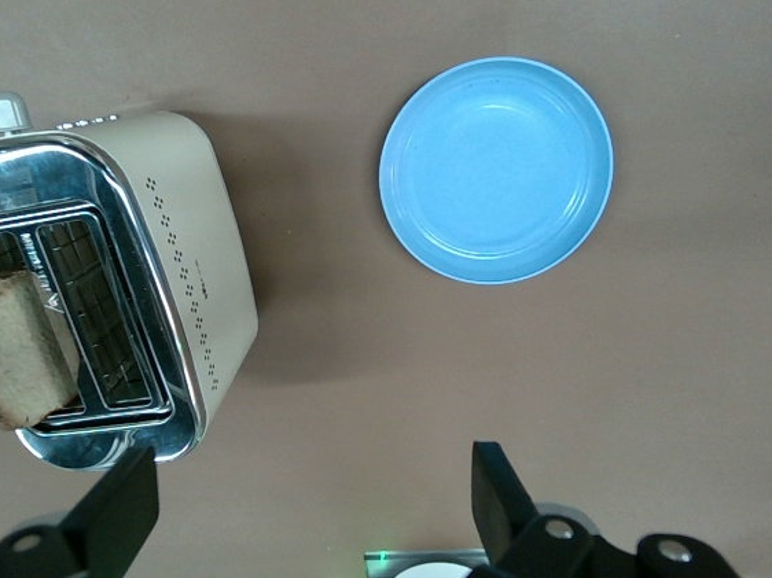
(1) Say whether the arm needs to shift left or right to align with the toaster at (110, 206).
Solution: left
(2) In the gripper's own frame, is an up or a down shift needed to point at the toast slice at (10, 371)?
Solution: down
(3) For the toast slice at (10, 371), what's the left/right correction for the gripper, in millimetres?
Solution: 214 millimetres to the left
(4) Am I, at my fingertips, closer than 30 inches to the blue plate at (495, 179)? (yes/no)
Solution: yes
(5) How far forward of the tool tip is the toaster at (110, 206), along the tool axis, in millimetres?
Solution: 171 millimetres
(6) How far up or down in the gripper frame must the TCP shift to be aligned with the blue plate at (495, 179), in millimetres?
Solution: 102 millimetres up
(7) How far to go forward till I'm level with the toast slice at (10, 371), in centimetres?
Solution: 17.9 centimetres
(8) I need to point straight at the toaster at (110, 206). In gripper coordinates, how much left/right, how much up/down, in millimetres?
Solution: 139 millimetres to the left, 77 millimetres up
